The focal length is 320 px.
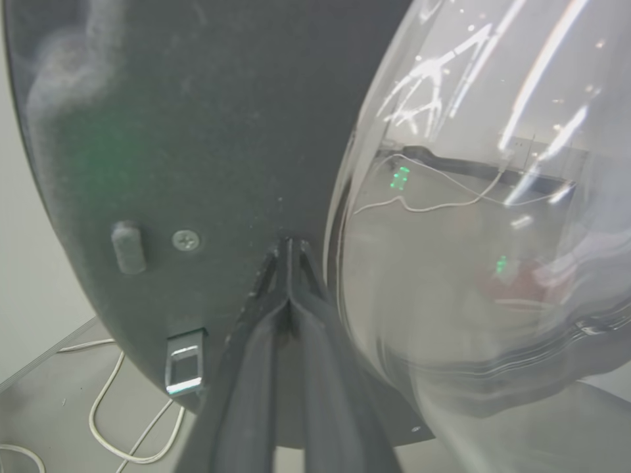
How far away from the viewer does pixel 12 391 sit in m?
0.641

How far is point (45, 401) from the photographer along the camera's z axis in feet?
2.036

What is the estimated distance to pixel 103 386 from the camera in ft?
2.101

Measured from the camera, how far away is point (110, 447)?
55.0 cm

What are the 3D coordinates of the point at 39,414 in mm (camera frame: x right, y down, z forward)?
(-548, 356, 602)

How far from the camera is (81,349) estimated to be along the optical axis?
0.709 m

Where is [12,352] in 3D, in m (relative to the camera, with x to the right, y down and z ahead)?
(-0.593, 0.228, 0.589)

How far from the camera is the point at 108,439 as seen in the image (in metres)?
0.562

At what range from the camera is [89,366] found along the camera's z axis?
67.7 cm

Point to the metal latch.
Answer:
(185, 360)

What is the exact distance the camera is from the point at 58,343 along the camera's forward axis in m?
0.653
